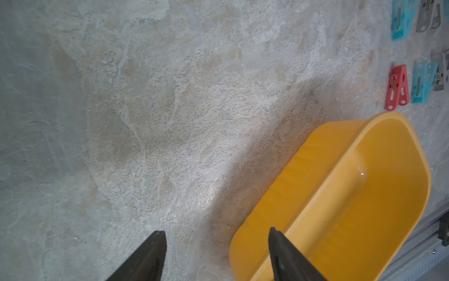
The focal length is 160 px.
Operator: My fingers vs the red clothespin at (398, 97): how far apart, left to right?
A. left 25.2 cm B. right 25.2 cm
Robot: B
Operator: fingers to the teal clothespin at (403, 14) how far
A. 33.4 cm B. 17.3 cm C. 64.8 cm D. 125.5 cm
Robot: A
Operator: In camera terms, does the TCP go up or down to point at the red clothespin at (398, 97)?
A. down B. up
Robot: B
Operator: gripper pushed 20 cm where it points... still short of the red clothespin at (398, 97)?
A. Yes B. No
Robot: B
